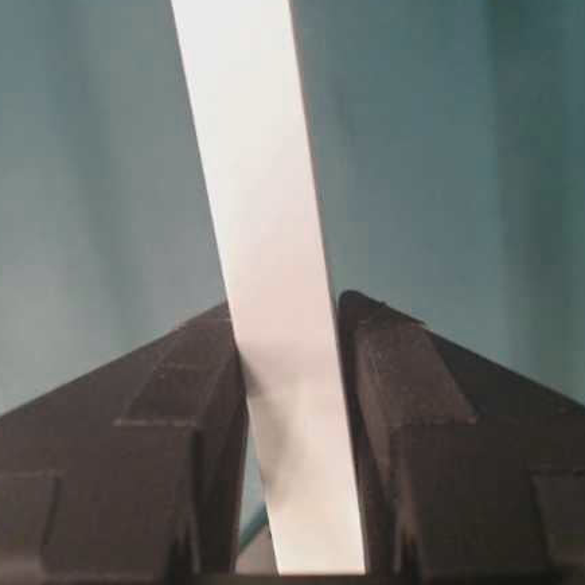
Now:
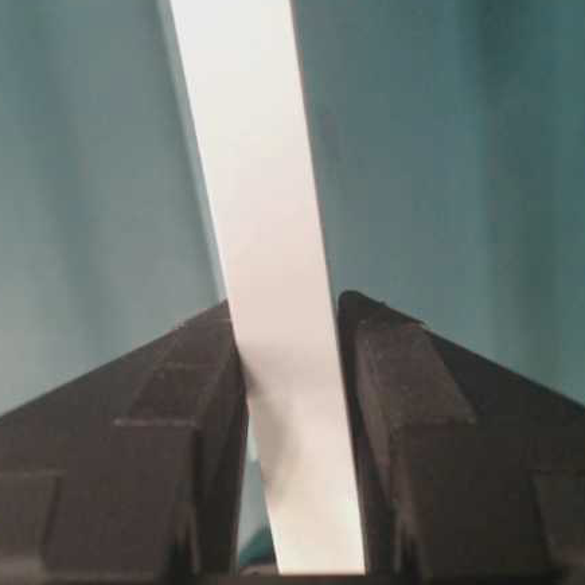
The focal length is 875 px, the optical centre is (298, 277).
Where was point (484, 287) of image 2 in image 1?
[495, 273]
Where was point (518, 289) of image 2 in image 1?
[527, 277]
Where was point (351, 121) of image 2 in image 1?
[370, 109]
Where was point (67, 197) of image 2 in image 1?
[97, 176]
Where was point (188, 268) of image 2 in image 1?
[211, 247]
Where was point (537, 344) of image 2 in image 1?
[544, 331]
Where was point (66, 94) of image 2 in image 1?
[99, 78]
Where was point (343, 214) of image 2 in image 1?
[360, 199]
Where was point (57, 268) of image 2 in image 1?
[85, 244]
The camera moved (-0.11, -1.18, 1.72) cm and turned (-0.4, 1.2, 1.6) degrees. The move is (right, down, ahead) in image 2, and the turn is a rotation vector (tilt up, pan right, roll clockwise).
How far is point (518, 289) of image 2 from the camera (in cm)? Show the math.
Same point in image 1: (527, 277)
Lens distortion: small
Corrected for the turn = (527, 277) rotated by (0.4, -1.2, -1.6) degrees = (507, 265)
Shift in y = 265 − 289 = -24 px
Pixels from centre = 265 − 277 = -12 px
Depth = (focal length × move down − pixels from centre × move ahead) / shift = (875 × (-1.18) − (-12) × 1.72) / (-24) = (-1032.5 − (-20.64)) / (-24) = -1011.86 / (-24) = 42.2 cm
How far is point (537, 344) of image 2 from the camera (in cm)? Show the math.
Same point in image 1: (544, 331)
Lens distortion: small
Corrected for the turn = (544, 331) rotated by (0.4, -1.2, -1.6) degrees = (526, 318)
Shift in y = 318 − 344 = -26 px
Pixels from centre = 318 − 277 = 41 px
Depth = (focal length × move down − pixels from centre × move ahead) / shift = (875 × (-1.18) − 41 × 1.72) / (-26) = (-1032.5 − 70.52) / (-26) = -1103.02 / (-26) = 42.4 cm
